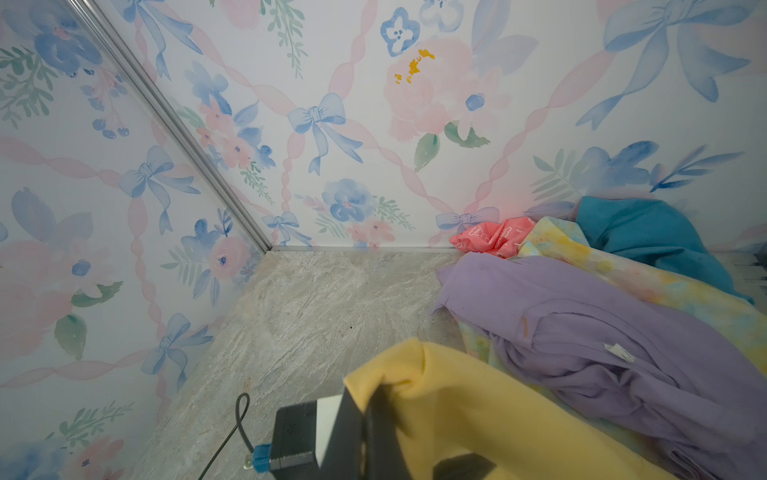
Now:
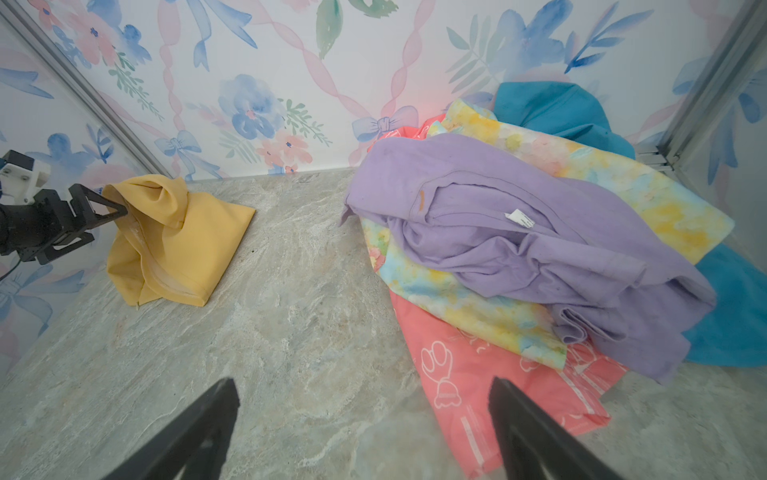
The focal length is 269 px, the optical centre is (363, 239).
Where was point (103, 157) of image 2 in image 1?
[225, 232]
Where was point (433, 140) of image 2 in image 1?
[528, 262]
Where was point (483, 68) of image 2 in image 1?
[565, 184]
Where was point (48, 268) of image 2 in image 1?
[187, 325]
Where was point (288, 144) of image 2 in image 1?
[375, 227]
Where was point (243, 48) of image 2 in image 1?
[351, 162]
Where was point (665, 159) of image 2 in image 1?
[765, 270]
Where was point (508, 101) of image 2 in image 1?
[592, 214]
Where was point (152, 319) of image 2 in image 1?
[272, 382]
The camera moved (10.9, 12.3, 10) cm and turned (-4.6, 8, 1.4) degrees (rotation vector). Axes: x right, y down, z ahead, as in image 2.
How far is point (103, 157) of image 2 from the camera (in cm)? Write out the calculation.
In image 1: (225, 232)
Lens distortion: small
With the camera's turn undone = (225, 232) rotated by (4.6, -8, -1.4) degrees = (172, 213)
Disparity in x = 172 - 103 = 69 px
Pixels from centre = 172 - 363 = -191 px
Depth = (focal length × move right - pixels from centre × move ahead) / disparity = (269 × 10.9 - (-191) × 10) / 69 = (2932.1 - (-1910)) / 69 = 4842.1 / 69 = 70.2 cm
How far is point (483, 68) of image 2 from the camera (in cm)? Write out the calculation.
In image 1: (565, 184)
Lens distortion: small, but non-square pixels can throw off triangulation
Estimated depth ≈ 46.1 cm
